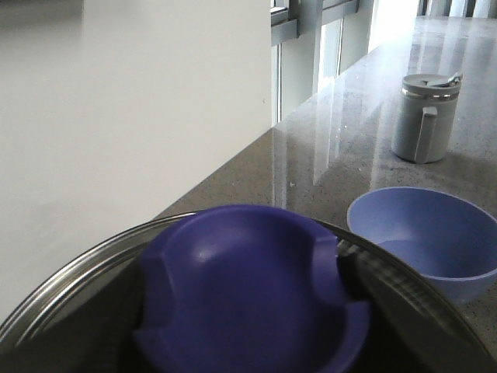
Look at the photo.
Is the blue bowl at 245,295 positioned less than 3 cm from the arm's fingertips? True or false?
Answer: True.
